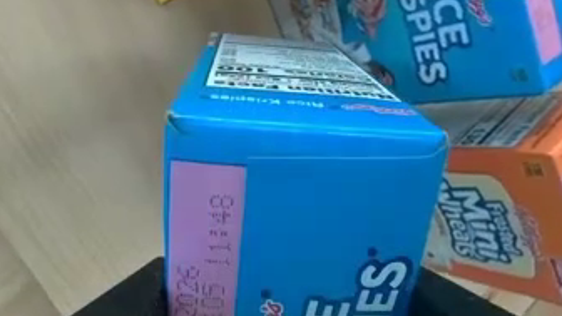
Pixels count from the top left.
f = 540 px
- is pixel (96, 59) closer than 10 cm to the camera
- No
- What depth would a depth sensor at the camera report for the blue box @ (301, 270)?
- About 8.6 cm.
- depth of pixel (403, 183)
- The camera is 8.3 cm from pixel (403, 183).
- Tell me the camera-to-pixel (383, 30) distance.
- Looks like 21.3 cm.
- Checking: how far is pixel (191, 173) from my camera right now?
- Its depth is about 7.9 cm.
